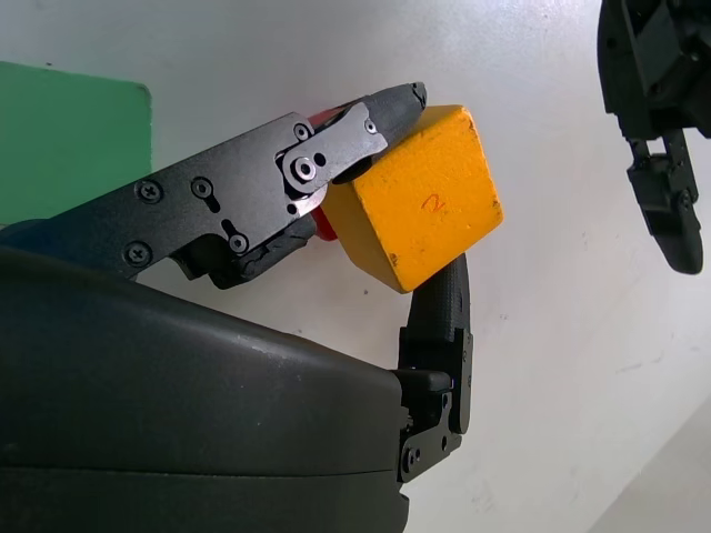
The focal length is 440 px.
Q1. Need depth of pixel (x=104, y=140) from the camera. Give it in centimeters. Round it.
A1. ~14 centimeters

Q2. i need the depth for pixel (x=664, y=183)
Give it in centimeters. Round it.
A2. ~25 centimeters

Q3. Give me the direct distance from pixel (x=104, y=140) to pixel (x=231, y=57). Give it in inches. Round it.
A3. ~3 inches

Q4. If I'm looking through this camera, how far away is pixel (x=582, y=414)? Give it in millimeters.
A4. ~455 millimeters

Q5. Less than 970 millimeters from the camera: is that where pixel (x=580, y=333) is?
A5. Yep

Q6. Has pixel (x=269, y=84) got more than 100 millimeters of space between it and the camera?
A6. Yep

